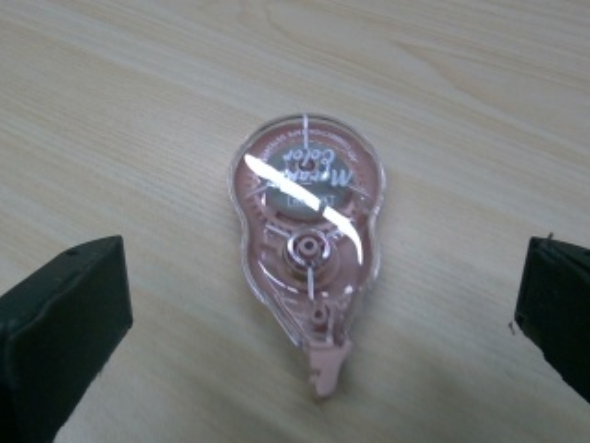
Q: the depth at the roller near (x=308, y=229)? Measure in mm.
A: 123 millimeters
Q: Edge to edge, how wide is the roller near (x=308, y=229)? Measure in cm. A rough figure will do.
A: 4 centimeters
